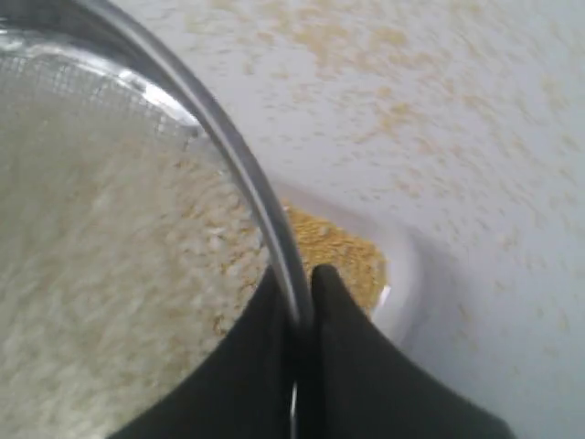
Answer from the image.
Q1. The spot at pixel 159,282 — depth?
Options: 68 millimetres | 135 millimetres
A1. 135 millimetres

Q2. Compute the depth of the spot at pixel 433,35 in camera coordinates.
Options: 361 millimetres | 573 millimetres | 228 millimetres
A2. 228 millimetres

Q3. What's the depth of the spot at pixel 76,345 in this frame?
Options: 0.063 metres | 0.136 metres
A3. 0.136 metres

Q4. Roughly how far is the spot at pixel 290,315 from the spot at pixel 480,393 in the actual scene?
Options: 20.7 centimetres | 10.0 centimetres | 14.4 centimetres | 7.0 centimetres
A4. 14.4 centimetres

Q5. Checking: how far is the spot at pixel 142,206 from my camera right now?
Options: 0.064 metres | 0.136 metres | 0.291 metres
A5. 0.136 metres

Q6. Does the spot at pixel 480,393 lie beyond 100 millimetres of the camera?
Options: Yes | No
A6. Yes

